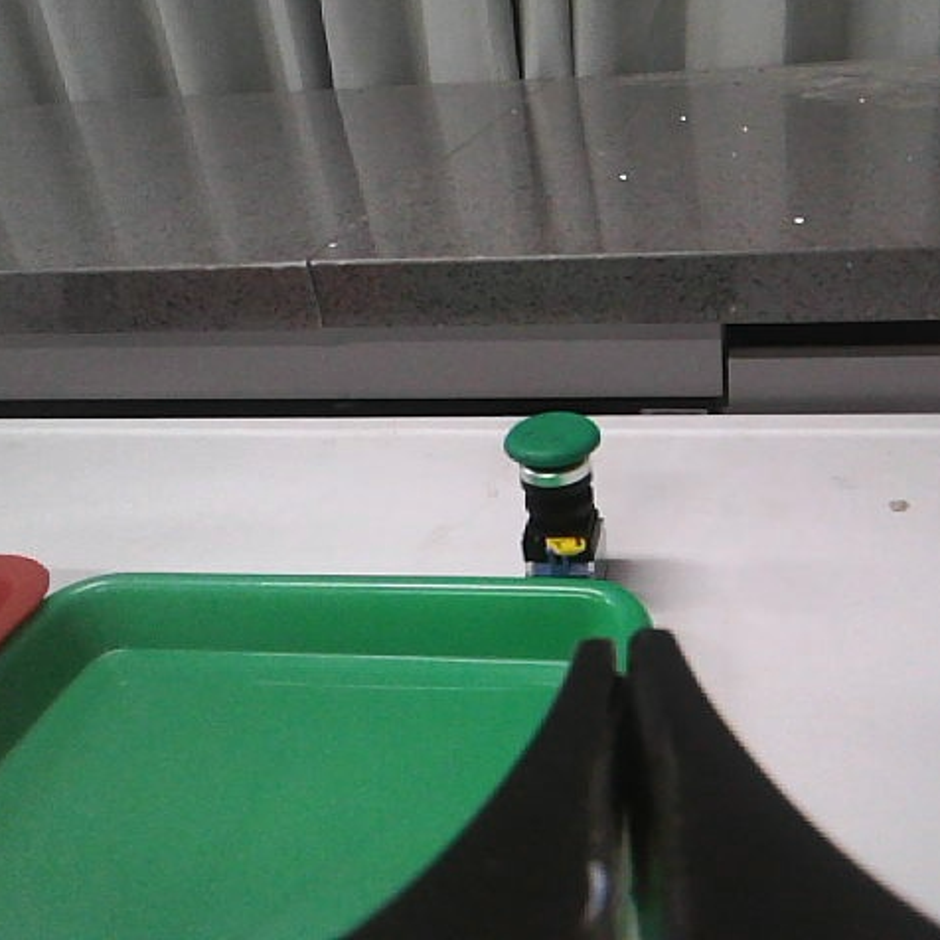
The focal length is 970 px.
The green button at (553,441) right of the gripper? Return JSON.
=> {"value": false}
gripper pushed 200 mm where it points... still short of the green button at (553,441)? Return JSON.
=> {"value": true}
